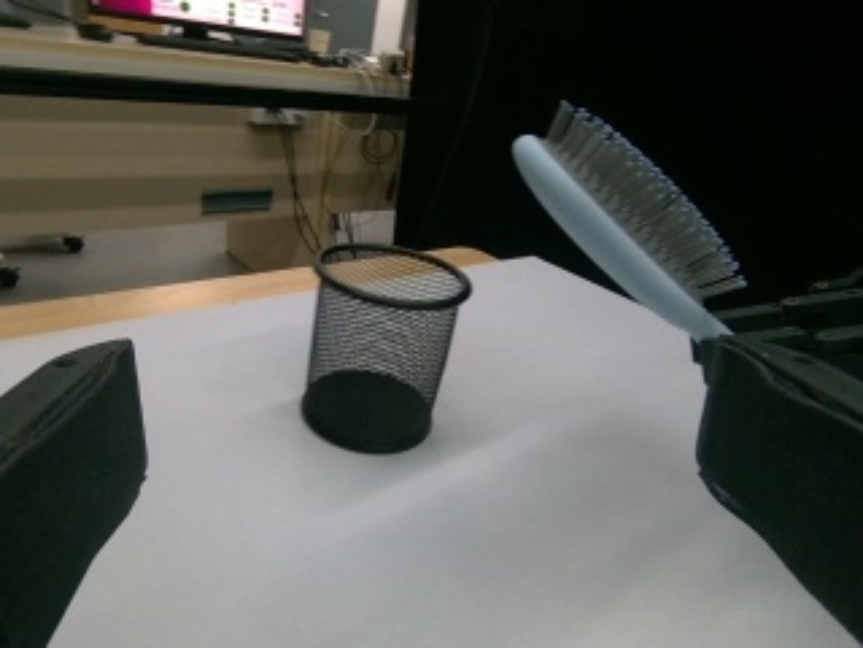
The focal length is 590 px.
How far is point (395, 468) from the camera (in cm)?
32.8
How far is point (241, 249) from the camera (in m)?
2.180
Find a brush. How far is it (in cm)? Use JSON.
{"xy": [627, 214], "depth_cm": 25.3}
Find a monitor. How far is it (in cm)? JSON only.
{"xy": [276, 28], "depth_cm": 177.7}
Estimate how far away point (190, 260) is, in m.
2.136
